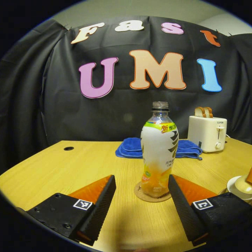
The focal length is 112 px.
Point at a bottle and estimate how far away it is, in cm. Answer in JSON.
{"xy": [159, 150], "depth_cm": 14.8}
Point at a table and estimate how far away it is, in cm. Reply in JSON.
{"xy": [65, 168], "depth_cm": 28.3}
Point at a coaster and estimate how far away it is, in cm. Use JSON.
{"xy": [148, 198], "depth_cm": 17.8}
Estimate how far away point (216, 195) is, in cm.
6.9
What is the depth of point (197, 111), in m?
0.488
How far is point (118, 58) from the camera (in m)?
0.576
